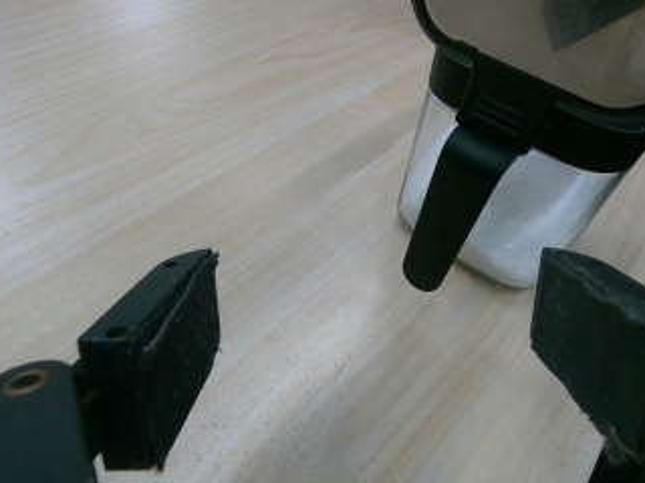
(1) What's the distance from my viewpoint to the point at (533, 417)? Report lengths in millimetres. Number only.
Solution: 149
(2) What's the distance from my viewpoint to the jar at (521, 216)? Report lengths in millimetres. Number only.
Solution: 159
(3) What's the distance from my viewpoint to the point at (452, 347)? Report lengths in millimetres. Number only.
Solution: 165
(4) What's the distance from my viewpoint to the point at (162, 111)? Report lengths in millimetres. Number only.
Solution: 244
(5) What's the distance from my viewpoint to the point at (335, 246)? Report lengths in millimetres. Number only.
Solution: 192
(6) What's the distance from my viewpoint to the point at (7, 115)? Report lengths in millimetres. Number only.
Solution: 232
